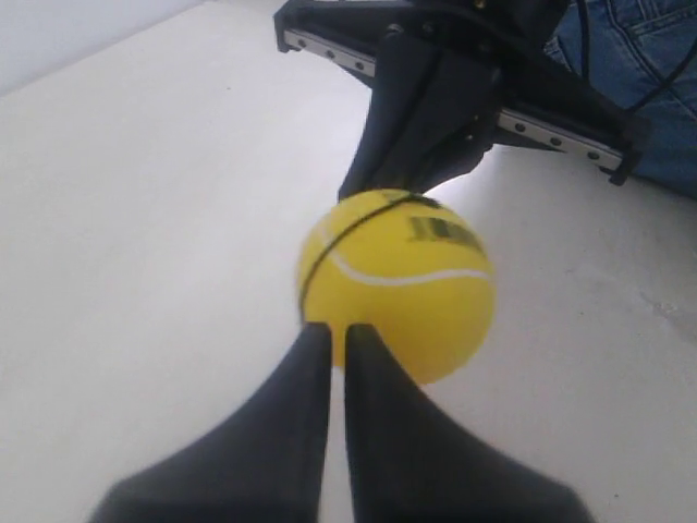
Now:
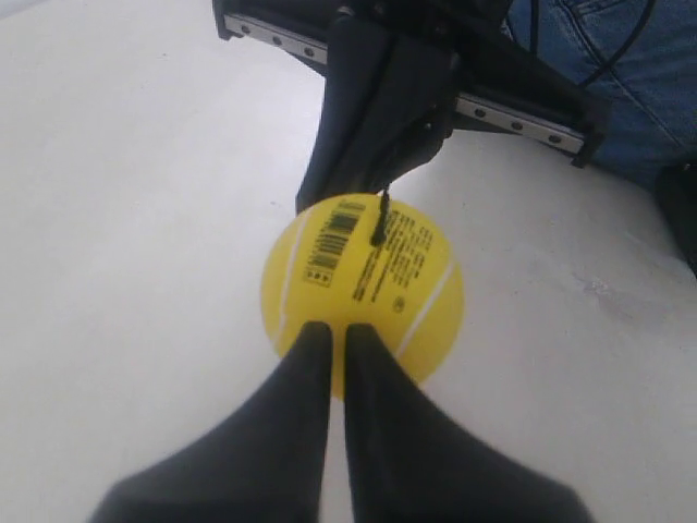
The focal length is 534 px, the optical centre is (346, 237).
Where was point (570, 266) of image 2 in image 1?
[636, 287]
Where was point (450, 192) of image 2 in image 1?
[507, 214]
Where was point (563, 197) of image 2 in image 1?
[625, 218]
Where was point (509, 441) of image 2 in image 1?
[580, 464]
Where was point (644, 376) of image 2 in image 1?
out of view
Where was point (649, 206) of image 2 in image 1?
out of view
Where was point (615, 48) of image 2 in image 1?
[674, 67]
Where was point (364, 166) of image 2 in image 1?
moved
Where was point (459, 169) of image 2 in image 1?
[515, 191]
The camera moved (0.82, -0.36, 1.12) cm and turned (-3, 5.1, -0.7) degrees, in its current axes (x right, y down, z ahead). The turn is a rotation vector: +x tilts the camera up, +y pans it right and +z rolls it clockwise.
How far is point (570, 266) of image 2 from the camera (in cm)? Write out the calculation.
In image 1: (636, 287)
Lens distortion: small
With the camera's turn undone = (636, 287) rotated by (3, -5.1, 0.7) degrees = (576, 260)
Parallax in x = 576 - 570 = 6 px, too small to triangulate
Depth ≈ 40.9 cm
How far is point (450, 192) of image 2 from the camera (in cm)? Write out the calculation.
In image 1: (507, 214)
Lens distortion: small
With the camera's turn undone = (507, 214) rotated by (3, -5.1, 0.7) degrees = (457, 188)
Parallax in x = 457 - 450 = 7 px, too small to triangulate
Depth ≈ 45.9 cm
